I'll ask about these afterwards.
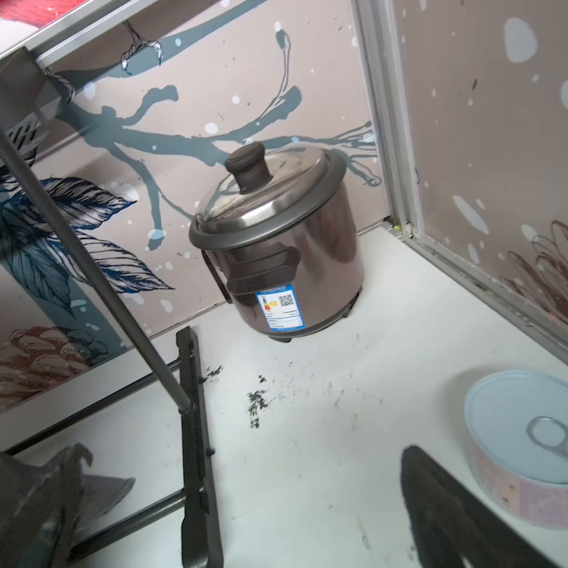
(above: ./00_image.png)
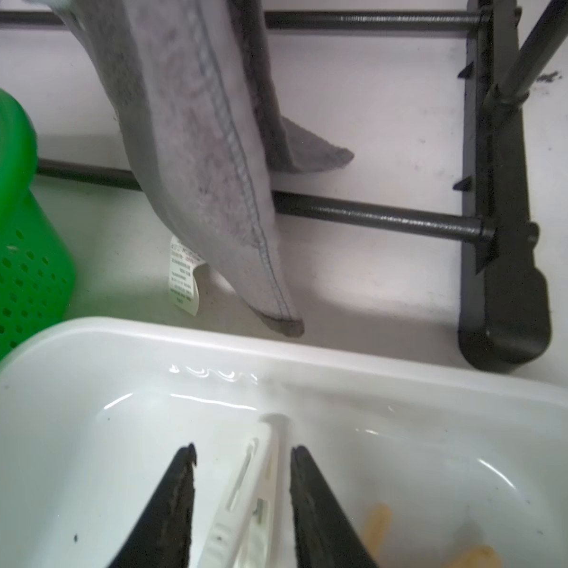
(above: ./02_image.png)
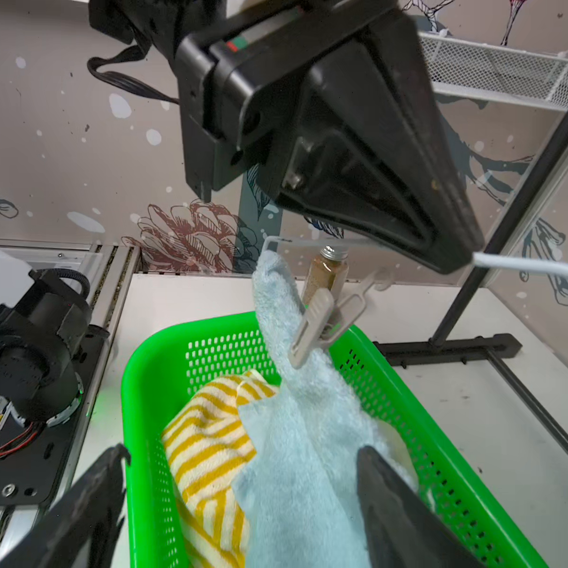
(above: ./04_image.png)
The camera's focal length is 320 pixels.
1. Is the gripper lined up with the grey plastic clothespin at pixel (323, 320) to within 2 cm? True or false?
false
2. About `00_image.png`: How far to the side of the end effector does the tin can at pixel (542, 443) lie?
right: 18.9 cm
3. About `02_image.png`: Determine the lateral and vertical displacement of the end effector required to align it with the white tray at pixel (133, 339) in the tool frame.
left: 4.3 cm; up: 1.3 cm
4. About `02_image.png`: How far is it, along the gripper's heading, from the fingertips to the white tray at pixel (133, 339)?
around 4.0 cm
